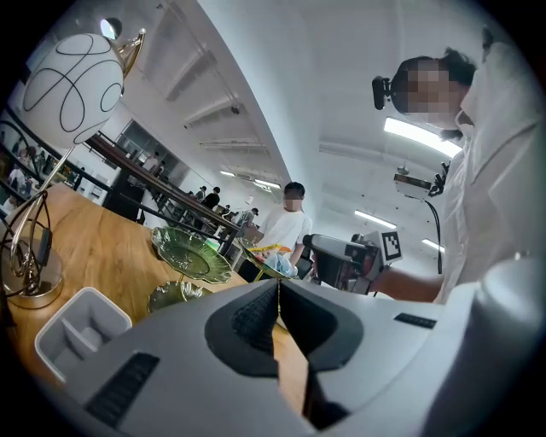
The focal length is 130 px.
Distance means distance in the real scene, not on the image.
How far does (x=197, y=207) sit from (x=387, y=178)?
11.714 ft

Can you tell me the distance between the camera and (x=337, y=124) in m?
2.06

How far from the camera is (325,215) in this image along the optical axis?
15.571 ft

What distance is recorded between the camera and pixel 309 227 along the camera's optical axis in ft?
3.82

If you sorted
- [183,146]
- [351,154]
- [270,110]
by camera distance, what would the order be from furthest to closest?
[183,146] → [351,154] → [270,110]

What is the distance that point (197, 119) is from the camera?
10.953 ft

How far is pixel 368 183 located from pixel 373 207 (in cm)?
107.5

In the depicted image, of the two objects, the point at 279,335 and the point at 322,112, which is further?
the point at 322,112

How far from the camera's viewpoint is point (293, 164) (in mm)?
2071

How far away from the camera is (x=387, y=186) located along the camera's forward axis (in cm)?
246.9

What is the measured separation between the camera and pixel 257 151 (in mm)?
3866

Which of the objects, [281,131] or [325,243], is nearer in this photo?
[325,243]

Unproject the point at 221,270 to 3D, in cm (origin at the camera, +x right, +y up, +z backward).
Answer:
(-13.0, -12.6, -28.6)

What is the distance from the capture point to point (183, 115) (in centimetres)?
324.9

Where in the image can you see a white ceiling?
(291, 77)

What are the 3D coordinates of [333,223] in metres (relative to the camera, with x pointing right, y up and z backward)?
(2.176, -0.186, -4.549)

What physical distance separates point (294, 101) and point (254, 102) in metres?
0.86

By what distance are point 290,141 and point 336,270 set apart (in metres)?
2.04
